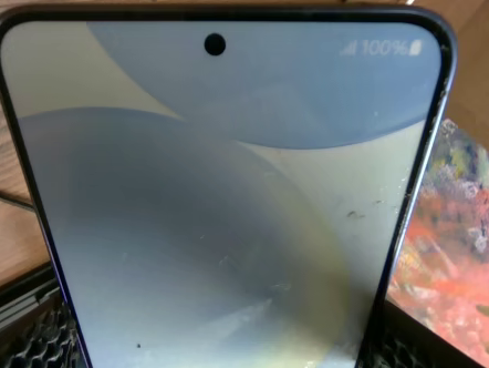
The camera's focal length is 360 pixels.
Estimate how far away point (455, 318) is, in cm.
100.2
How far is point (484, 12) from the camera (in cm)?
65.3
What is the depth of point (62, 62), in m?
0.06
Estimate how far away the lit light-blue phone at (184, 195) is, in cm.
7.4
